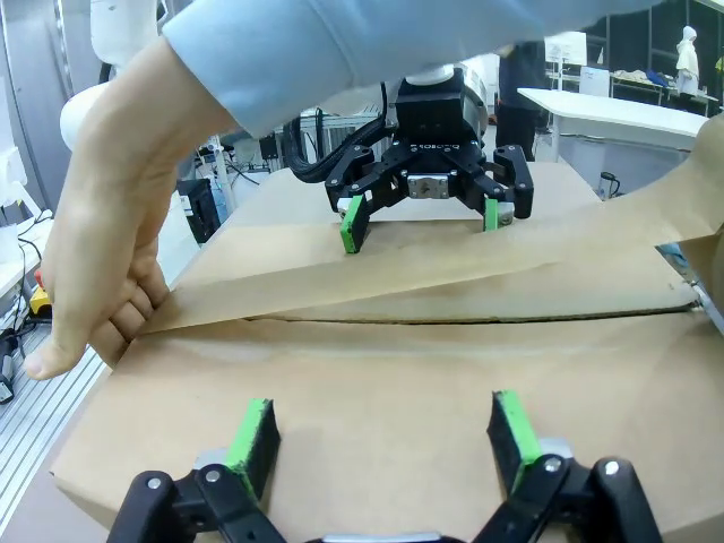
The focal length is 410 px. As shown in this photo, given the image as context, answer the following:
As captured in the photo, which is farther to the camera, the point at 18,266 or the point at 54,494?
the point at 18,266

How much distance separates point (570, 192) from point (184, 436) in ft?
2.116

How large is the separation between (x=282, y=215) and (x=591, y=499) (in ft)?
1.871

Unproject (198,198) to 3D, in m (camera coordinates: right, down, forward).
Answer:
(-0.862, -0.442, 1.993)

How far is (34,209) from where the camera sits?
31.19 inches

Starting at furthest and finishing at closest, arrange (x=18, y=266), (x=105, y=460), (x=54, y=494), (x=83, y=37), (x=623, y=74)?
(x=623, y=74), (x=83, y=37), (x=18, y=266), (x=54, y=494), (x=105, y=460)

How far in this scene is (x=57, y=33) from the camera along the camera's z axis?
1.991 m

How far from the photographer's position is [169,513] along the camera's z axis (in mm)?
84

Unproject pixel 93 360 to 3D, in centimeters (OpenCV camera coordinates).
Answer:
(-44.1, 12.7, 55.8)

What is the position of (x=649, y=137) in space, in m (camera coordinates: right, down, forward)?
(1.040, -0.527, 1.155)

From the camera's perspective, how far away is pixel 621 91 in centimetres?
481.7

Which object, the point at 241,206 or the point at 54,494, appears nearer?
the point at 54,494

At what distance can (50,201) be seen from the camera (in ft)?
7.869

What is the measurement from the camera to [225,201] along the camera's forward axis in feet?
7.340

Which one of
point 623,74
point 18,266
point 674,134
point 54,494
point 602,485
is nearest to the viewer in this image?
point 602,485

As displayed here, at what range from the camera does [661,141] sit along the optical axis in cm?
115.6

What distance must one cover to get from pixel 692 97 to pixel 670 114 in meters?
4.914

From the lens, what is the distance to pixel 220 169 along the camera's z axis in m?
2.121

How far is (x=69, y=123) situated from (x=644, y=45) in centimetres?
727.3

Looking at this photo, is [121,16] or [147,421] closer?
[147,421]

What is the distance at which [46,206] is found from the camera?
7.772 ft

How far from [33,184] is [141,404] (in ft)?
10.323

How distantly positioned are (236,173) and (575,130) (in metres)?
1.806
